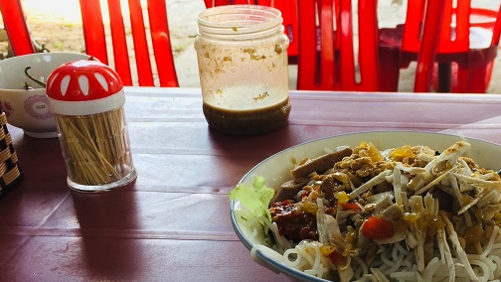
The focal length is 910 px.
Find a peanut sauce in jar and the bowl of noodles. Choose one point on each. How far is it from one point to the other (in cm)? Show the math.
Peanut sauce in jar: at (243, 69), depth ≈ 75.9 cm
Bowl of noodles: at (409, 223), depth ≈ 51.7 cm
Offset across the image ≈ 17.0 cm
Depth offset = 75.9 − 51.7 = 24.2 cm
Straight-line distance = √(offset across the image² + depth offset²) = √(17.0² + 24.2²) = 29.6 cm
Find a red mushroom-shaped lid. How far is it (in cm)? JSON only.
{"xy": [84, 87], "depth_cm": 63.7}
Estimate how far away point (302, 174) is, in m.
0.589
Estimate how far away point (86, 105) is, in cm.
63.6
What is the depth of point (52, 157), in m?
0.716
